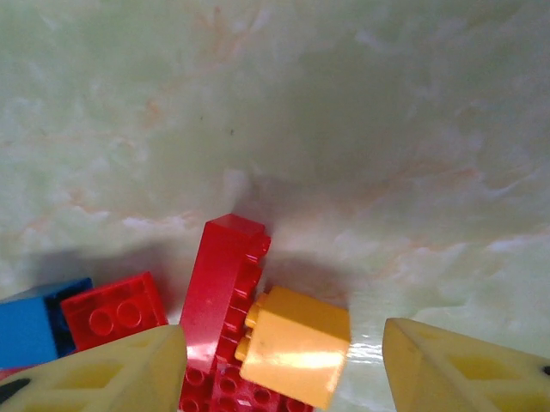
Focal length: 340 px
What distance is the orange brick seen at x=294, y=348 from the camera at (centimetres)?
=> 13.4 cm
Pick the nearer of the long red brick seen at x=225, y=284 and the surface at x=155, y=243.
=> the long red brick seen at x=225, y=284
Is the distance from the camera to the surface at x=131, y=388 smaller than the distance from the camera to the surface at x=85, y=275? (yes/no)
=> yes
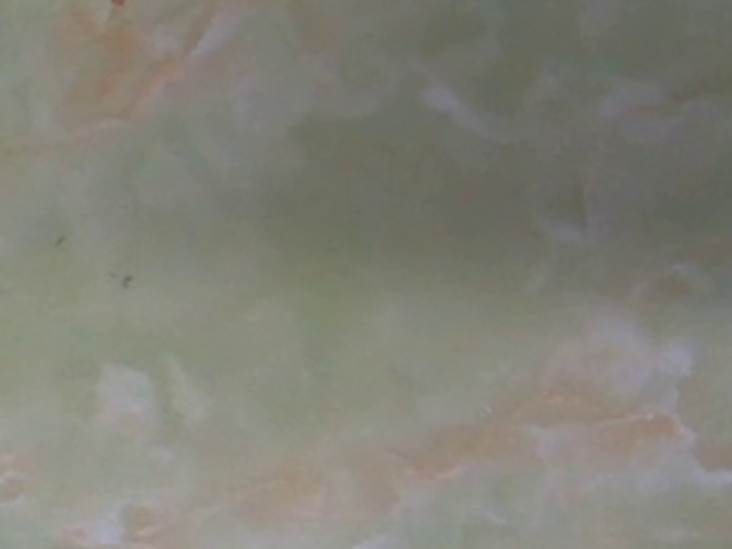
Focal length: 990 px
What distance is the worktop seen at x=452, y=327 from the camera at (centimetres)?
=> 19.3 cm
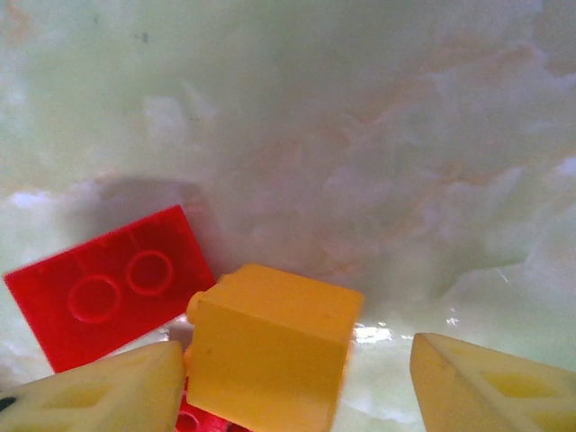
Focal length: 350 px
What distance is the yellow brick seen at x=271, y=351 from the camera at (centimetres)?
=> 8.3 cm
